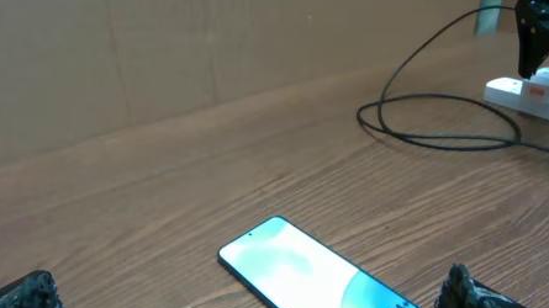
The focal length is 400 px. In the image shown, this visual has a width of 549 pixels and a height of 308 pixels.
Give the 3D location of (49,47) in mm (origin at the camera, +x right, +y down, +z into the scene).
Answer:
(-298, -142, 514)

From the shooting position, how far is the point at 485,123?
553 millimetres

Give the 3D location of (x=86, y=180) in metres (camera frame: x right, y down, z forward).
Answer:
(-0.230, 0.032, 0.479)

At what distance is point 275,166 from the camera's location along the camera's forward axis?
19.07 inches

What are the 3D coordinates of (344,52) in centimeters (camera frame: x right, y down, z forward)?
(13.5, -19.6, 78.1)

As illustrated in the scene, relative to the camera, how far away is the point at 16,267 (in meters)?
0.351

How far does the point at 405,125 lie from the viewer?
56.4 centimetres

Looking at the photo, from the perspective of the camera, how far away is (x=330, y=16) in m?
0.734

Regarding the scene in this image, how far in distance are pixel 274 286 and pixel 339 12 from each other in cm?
57.6

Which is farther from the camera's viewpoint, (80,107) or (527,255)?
(80,107)

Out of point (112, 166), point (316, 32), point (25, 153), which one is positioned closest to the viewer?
point (112, 166)

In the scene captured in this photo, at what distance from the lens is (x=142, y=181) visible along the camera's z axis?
46.9 centimetres

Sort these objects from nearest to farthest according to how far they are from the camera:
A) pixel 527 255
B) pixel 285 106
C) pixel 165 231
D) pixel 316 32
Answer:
pixel 527 255 → pixel 165 231 → pixel 285 106 → pixel 316 32

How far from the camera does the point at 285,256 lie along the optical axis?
0.338m

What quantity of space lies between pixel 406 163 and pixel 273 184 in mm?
158

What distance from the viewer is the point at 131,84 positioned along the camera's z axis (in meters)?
0.589

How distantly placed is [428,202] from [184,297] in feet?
0.830

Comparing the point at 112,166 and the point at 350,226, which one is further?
the point at 112,166

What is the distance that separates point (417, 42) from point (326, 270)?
70.3 centimetres

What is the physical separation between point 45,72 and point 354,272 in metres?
0.470

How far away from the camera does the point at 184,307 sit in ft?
1.006

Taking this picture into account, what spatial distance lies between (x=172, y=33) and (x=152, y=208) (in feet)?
0.976

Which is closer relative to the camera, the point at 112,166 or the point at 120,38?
the point at 112,166
